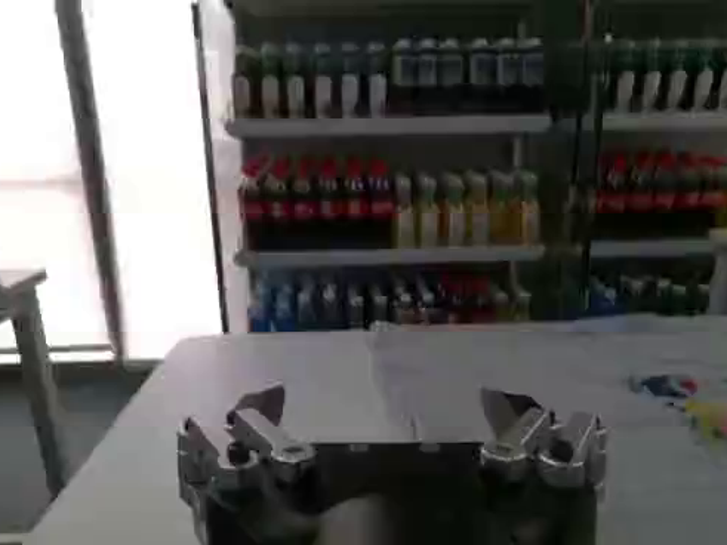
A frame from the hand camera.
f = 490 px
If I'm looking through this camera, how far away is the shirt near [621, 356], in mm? About 585 mm
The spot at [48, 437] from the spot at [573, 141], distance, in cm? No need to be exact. About 145 cm
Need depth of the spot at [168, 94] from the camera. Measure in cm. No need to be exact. About 184 cm
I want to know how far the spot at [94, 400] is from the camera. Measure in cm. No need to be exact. About 197 cm
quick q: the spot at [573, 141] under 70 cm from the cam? No
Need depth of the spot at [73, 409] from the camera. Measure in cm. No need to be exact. About 191 cm
